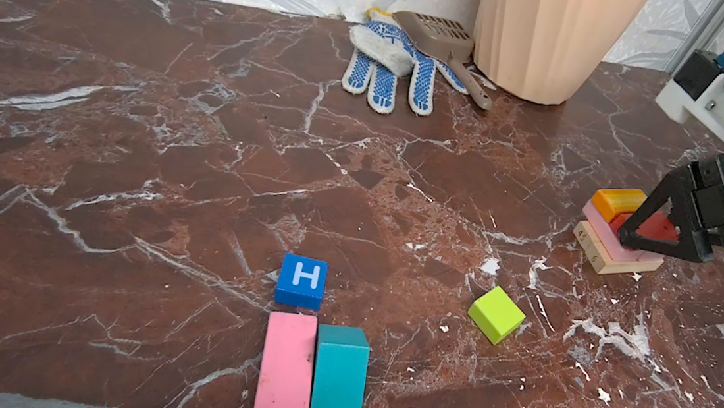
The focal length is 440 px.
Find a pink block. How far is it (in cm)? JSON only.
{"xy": [282, 405], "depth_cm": 24.4}
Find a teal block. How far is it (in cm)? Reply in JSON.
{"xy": [343, 350], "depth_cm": 26.0}
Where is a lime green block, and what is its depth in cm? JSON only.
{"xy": [496, 315], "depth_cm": 32.7}
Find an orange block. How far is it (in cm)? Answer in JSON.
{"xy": [615, 202], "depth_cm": 40.9}
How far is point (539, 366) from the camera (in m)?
0.329
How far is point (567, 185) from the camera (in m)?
0.487
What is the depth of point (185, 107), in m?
0.381
